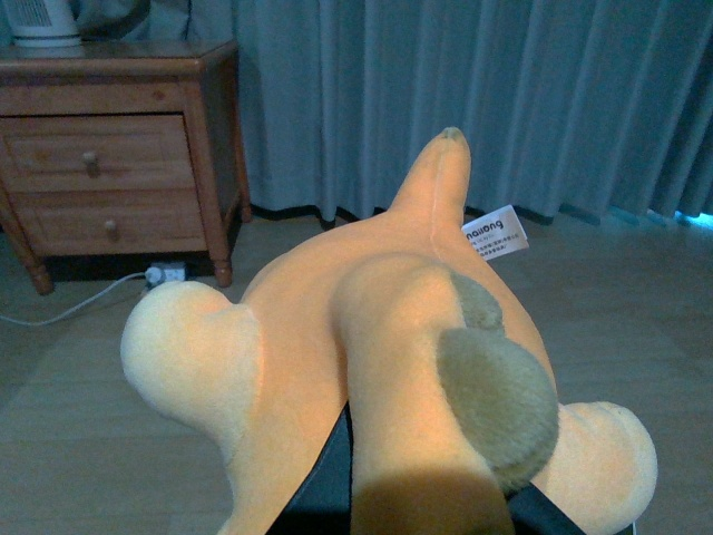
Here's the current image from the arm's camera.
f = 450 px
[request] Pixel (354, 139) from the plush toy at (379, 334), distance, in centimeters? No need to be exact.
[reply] 126
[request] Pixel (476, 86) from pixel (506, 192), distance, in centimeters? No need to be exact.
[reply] 32
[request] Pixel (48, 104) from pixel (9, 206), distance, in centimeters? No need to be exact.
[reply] 25
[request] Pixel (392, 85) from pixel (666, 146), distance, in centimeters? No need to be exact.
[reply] 77
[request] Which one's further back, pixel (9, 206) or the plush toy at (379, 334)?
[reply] pixel (9, 206)
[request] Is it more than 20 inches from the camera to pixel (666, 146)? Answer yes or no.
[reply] yes
